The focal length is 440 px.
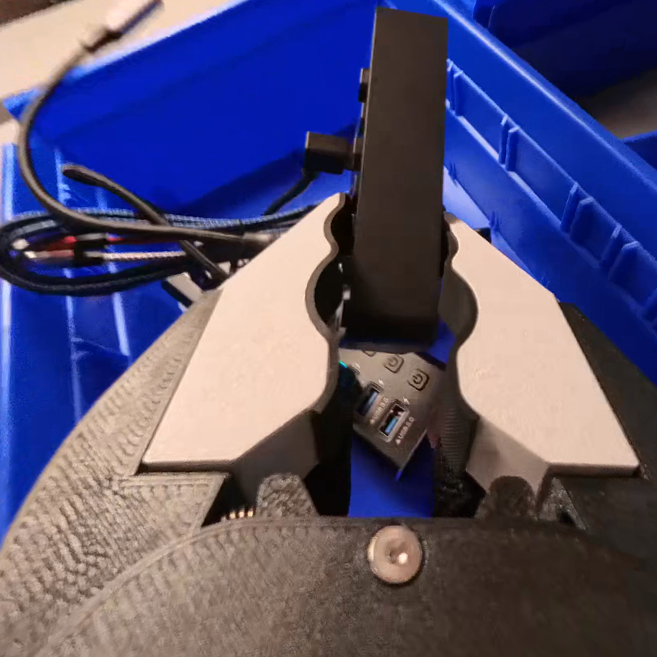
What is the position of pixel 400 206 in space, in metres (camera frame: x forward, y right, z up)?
(0.116, 0.020, 0.034)

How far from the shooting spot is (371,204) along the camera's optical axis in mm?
116

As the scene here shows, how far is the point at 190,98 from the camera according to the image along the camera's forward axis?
25.5cm

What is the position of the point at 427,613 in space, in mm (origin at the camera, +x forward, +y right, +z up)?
(51, 11, -29)

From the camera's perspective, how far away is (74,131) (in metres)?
0.252

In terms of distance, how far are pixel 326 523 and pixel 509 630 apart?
2.2cm

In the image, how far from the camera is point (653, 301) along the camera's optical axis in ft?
0.464

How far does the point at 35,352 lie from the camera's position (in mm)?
176

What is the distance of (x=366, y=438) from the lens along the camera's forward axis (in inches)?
7.82

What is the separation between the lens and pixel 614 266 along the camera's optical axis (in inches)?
5.97

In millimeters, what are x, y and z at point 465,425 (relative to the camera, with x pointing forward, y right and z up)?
(73, 23, -15)

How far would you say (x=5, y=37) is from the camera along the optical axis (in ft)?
1.628

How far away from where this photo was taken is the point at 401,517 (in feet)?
0.675
